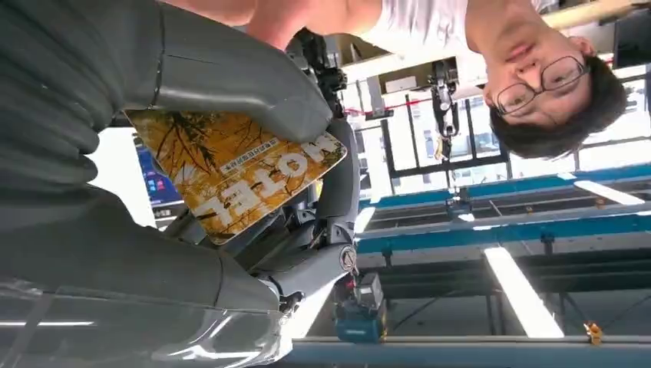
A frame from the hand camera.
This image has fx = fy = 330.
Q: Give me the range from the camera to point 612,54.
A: 223.5 cm
